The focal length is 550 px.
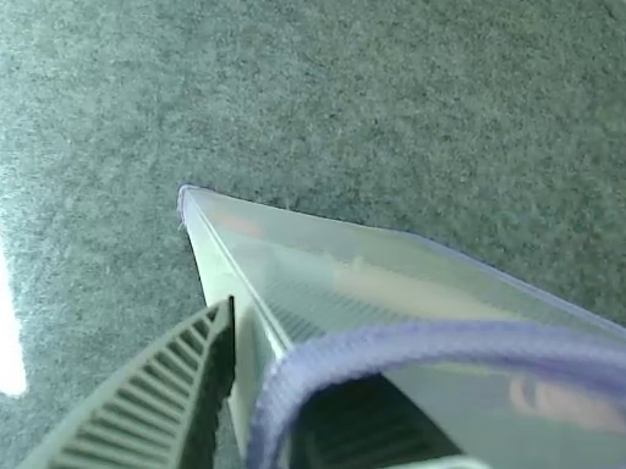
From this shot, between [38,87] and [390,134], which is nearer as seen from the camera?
[38,87]

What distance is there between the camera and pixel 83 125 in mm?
294

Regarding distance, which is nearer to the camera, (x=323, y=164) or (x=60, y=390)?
(x=60, y=390)

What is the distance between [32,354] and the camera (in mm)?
261

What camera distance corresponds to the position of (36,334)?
0.263m

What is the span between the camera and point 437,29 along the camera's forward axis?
0.391 meters

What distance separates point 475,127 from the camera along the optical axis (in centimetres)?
38.2

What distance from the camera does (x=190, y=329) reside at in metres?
0.121

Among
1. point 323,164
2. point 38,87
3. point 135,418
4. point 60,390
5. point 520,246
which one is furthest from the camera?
point 520,246

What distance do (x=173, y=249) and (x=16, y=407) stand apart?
0.342ft

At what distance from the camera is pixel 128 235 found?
28.9cm

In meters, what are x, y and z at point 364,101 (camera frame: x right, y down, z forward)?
(0.033, -0.086, 0.357)

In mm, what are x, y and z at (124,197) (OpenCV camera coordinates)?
(-102, -20, 292)

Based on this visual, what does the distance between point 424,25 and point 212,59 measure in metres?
0.156

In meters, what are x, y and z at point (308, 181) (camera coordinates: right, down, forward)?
(-0.003, -0.032, 0.331)

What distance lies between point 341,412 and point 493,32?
37.9 centimetres

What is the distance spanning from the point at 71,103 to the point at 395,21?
0.220 m

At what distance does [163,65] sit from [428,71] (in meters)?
0.178

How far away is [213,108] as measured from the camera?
321 mm

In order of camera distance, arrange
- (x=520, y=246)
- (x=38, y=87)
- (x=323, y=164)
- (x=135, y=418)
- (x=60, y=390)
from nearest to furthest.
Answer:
1. (x=135, y=418)
2. (x=60, y=390)
3. (x=38, y=87)
4. (x=323, y=164)
5. (x=520, y=246)

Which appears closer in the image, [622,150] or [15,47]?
[15,47]

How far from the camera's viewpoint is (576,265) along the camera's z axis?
0.383 m

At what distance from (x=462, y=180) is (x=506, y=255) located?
5.6cm
